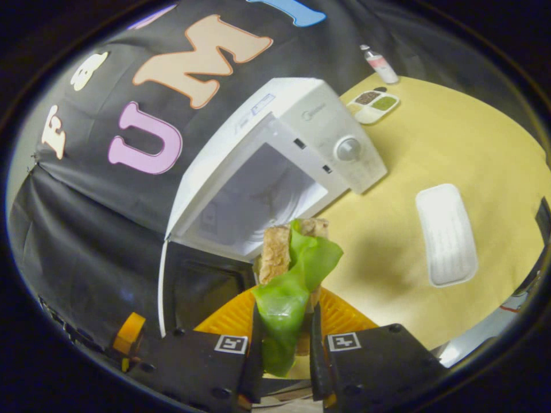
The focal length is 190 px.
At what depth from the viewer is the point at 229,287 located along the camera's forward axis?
1.172ft

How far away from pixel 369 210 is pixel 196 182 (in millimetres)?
325

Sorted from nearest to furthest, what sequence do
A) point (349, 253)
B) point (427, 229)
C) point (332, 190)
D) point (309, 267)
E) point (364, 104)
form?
point (309, 267) < point (427, 229) < point (349, 253) < point (332, 190) < point (364, 104)

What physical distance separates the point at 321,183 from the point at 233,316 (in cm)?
29.1

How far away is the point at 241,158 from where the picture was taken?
0.25 metres

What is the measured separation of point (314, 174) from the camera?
30.8cm

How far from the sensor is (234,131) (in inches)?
11.23

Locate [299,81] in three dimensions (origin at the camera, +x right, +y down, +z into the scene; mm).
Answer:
(32, -207, 205)

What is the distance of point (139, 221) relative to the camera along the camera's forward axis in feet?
2.45

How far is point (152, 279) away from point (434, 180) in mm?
1085

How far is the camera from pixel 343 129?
0.22 meters

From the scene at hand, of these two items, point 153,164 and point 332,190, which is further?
point 153,164

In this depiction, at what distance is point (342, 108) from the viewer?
7.51 inches

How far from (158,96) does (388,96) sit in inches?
27.09

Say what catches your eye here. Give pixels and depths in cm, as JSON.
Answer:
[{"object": "microwave", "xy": [282, 143], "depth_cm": 24.8}]

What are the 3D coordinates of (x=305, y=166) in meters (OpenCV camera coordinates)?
(0.049, -0.074, 0.291)

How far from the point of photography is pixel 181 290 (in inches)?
10.84

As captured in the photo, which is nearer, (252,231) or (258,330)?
(258,330)
